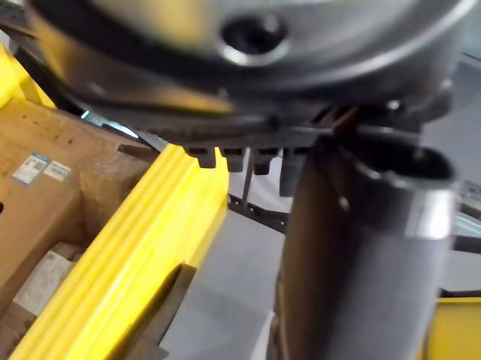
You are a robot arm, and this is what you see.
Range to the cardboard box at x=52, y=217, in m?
0.405 m
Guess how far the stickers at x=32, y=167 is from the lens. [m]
0.432 m
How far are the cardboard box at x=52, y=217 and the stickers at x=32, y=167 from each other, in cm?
11.7 cm
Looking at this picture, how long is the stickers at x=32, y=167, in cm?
6.1 cm
